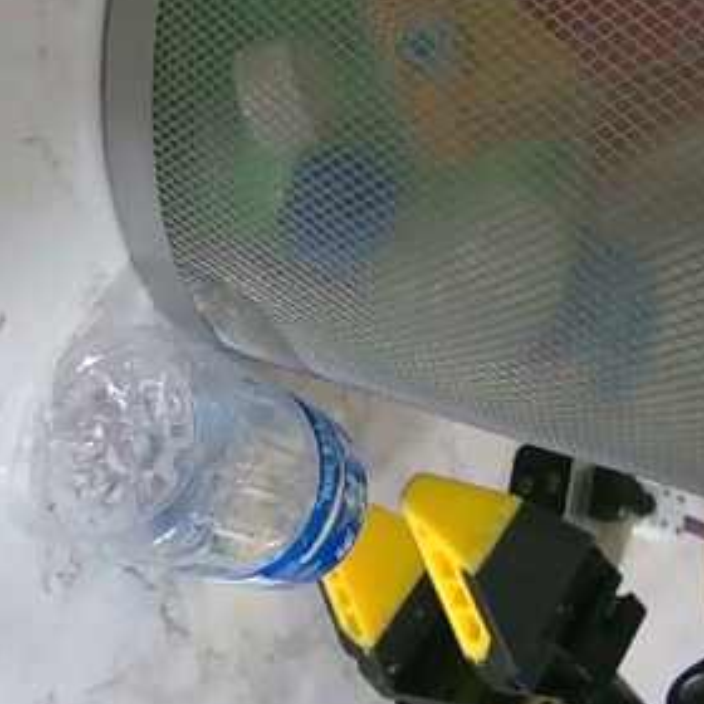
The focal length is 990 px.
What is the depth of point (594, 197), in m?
0.215
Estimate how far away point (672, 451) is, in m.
0.244
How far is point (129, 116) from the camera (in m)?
0.275
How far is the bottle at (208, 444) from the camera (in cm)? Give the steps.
True span: about 6.6 cm
Edges: (158, 564), (242, 367)
Span in the image = sqrt((242 - 158)^2 + (564 - 367)^2) = 214 px
Depth = focal length * true span / span in the image = 990 * 6.6 / 214 = 30.5 cm
